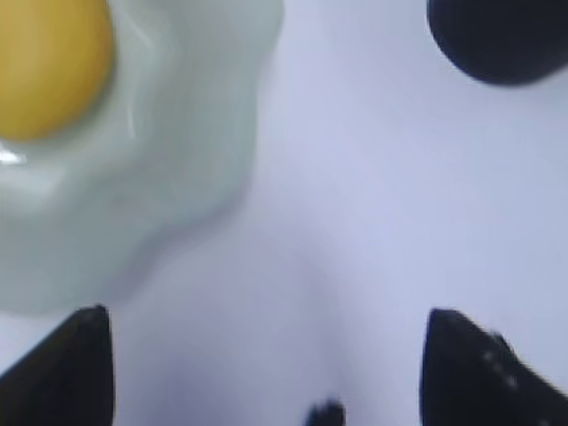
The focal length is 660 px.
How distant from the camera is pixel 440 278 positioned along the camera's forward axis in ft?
0.979

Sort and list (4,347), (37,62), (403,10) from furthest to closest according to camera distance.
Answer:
1. (403,10)
2. (4,347)
3. (37,62)

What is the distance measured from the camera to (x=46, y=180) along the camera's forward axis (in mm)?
257

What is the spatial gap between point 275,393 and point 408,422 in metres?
0.059

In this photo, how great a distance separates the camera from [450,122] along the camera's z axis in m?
0.308

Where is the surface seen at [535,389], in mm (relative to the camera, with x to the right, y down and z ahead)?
(33, 23, 92)

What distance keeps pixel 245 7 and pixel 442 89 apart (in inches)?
4.26

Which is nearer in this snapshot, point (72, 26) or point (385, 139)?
point (72, 26)

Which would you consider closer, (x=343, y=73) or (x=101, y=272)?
(x=101, y=272)

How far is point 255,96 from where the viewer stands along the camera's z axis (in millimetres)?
290

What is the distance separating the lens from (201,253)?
10.88 inches

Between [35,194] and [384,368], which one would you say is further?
[384,368]

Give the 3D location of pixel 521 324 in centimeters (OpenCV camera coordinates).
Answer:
(10.5, 4.9, 30.4)

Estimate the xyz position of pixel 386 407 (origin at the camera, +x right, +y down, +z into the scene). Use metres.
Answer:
(0.043, 0.082, 0.287)

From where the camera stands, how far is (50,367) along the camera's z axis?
0.308 feet

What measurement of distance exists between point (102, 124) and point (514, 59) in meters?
0.181

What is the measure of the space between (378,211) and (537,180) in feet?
0.259

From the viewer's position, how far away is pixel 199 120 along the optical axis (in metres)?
0.256

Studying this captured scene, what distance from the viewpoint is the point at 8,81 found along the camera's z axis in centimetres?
21.9

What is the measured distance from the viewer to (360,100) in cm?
30.0

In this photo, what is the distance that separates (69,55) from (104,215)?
67 mm

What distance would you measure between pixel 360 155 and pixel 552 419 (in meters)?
0.219

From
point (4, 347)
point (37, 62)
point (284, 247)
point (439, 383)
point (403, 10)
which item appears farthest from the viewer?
point (403, 10)
